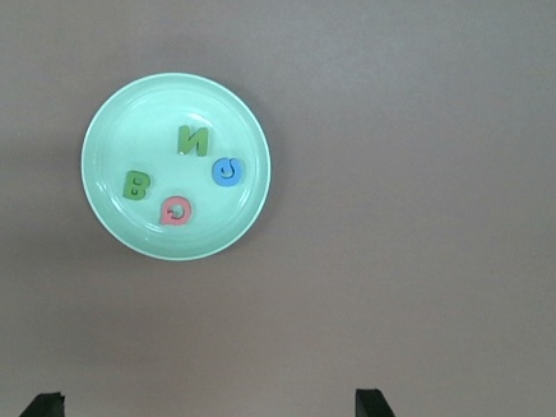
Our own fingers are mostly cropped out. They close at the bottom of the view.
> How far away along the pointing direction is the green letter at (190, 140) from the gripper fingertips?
About 0.380 metres
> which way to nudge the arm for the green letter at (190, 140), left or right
Left
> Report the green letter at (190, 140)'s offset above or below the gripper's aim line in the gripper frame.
0.101 metres up
